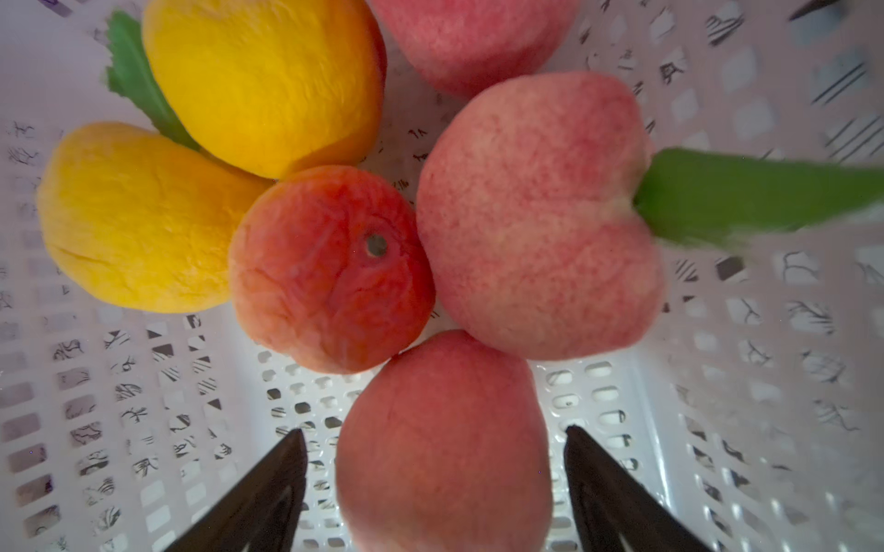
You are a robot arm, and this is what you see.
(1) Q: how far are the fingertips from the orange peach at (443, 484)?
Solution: It measures 17 millimeters.
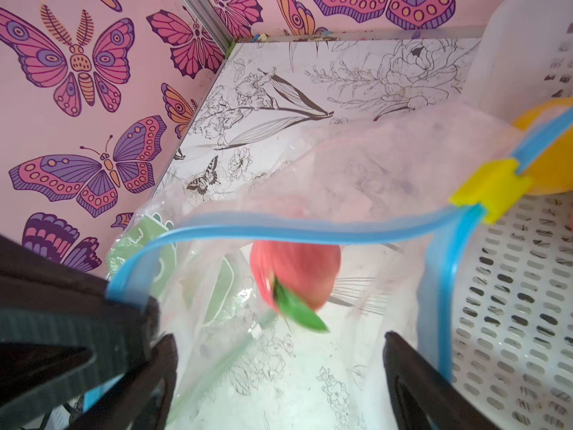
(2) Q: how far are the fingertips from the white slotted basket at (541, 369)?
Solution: It measures 241 millimeters.
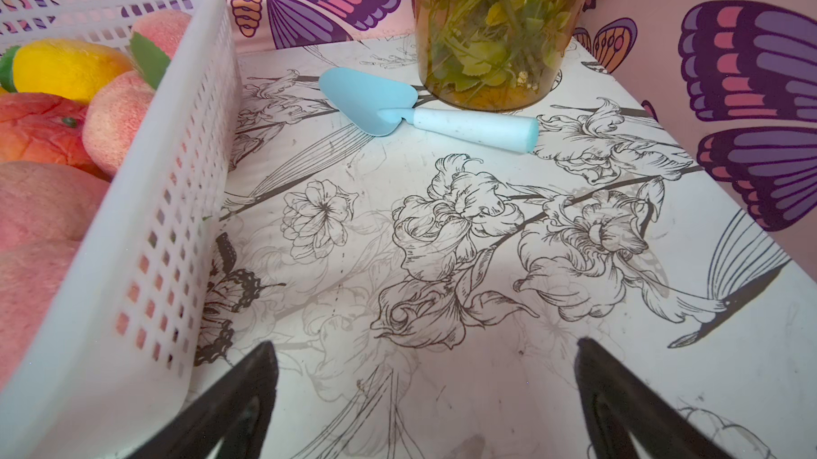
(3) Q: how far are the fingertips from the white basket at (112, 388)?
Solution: It measures 100 millimeters.
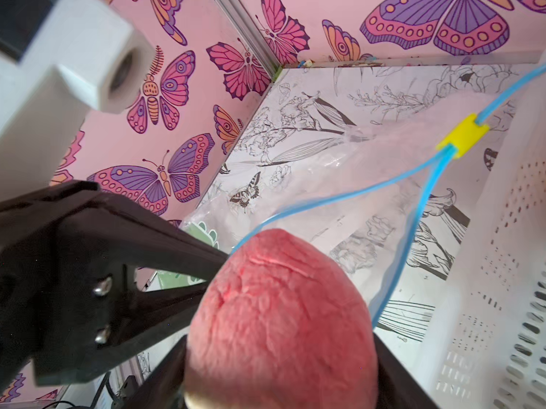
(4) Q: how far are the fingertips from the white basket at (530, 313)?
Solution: It measures 258 millimeters.
